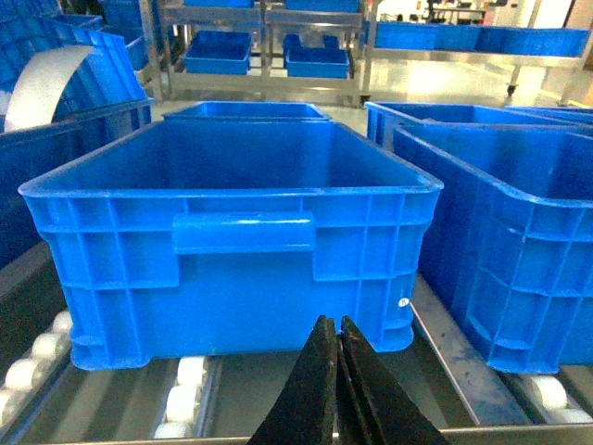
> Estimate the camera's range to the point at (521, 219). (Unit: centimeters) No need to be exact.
Close to 28 centimeters.
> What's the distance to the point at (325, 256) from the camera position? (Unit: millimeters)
About 299 millimeters from the camera.
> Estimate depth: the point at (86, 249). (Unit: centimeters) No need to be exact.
Approximately 27 centimeters.
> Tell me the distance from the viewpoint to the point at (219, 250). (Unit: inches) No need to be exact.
The camera is 11 inches from the point at (219, 250).
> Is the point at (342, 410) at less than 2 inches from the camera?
No.
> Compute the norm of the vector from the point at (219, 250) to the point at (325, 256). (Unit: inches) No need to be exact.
About 3 inches, straight-line.
